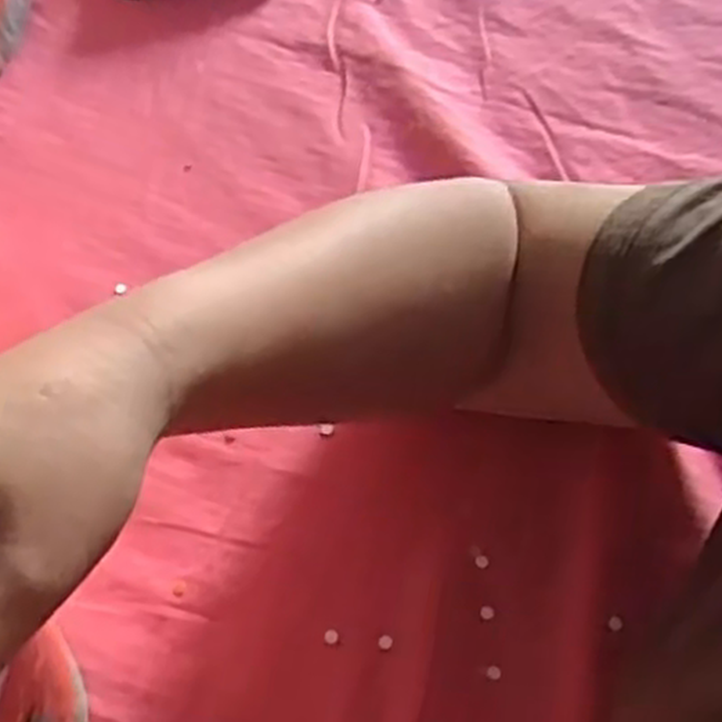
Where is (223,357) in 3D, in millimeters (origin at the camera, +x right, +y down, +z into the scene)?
(-36, -1, 272)

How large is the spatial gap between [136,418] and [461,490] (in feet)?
0.670

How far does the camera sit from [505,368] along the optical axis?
1.265 ft

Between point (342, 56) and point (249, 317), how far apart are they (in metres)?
0.303

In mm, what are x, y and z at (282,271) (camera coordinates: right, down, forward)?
(-23, -26, 306)

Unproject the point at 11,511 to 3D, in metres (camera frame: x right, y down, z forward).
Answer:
(-0.072, 0.031, 0.208)

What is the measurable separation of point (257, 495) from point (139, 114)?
23.1 cm

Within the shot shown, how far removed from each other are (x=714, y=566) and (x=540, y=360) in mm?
93

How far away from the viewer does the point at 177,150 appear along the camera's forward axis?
52.0 cm

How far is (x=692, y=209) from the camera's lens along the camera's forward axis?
344 millimetres

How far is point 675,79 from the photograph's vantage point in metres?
0.539

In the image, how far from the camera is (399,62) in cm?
54.4

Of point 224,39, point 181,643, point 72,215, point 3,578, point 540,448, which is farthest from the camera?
point 224,39

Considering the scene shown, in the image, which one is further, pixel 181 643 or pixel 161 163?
pixel 161 163

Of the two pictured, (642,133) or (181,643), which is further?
(642,133)

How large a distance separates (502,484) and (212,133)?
0.773 feet

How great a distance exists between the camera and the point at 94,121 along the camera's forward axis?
1.752 feet

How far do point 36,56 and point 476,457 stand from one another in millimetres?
335

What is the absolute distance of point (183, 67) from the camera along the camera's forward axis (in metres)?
0.552

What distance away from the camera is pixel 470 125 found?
52.2cm

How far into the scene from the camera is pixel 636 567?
0.402 metres

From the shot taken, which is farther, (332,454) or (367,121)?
(367,121)

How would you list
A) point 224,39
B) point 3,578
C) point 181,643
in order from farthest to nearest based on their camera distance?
point 224,39 → point 181,643 → point 3,578
